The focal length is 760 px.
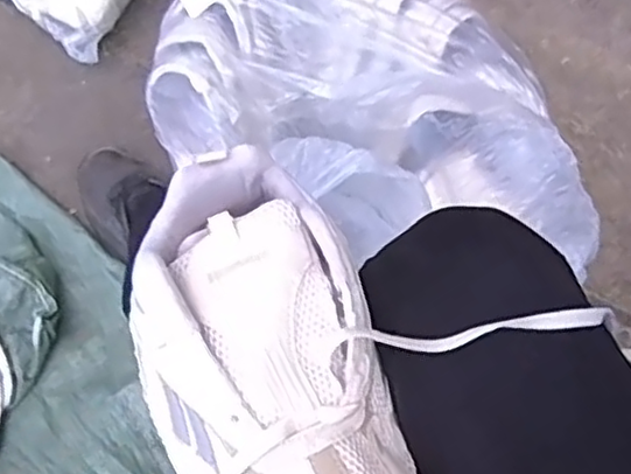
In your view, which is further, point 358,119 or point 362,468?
point 358,119

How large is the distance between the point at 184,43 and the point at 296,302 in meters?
0.556

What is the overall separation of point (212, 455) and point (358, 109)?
0.502 metres

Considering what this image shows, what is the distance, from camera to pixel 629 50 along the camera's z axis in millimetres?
1017

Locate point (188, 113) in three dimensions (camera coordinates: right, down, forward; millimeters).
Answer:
(-138, -134, 817)

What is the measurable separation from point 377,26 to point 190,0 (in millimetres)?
222

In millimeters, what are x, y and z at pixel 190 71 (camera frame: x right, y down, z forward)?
(-137, -181, 826)

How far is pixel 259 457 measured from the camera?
34.0 cm

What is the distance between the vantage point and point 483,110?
0.738 meters

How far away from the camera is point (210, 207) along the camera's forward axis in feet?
1.344

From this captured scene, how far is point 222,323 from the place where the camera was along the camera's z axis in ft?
1.148

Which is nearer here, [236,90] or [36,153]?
[236,90]

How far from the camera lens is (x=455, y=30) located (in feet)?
2.790

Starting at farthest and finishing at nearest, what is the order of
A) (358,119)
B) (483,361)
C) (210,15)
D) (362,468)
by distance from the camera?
(210,15)
(358,119)
(483,361)
(362,468)

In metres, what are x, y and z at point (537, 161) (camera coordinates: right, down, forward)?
(0.209, -0.071, 0.711)

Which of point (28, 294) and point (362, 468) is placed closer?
point (362, 468)

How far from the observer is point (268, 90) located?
33.90 inches

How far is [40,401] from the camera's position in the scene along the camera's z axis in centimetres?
80.7

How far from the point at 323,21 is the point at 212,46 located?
13.2 centimetres

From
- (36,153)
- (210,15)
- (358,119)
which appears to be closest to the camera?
(358,119)

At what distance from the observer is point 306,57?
882 mm

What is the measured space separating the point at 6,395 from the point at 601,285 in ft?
2.177

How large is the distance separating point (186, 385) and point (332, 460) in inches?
3.01
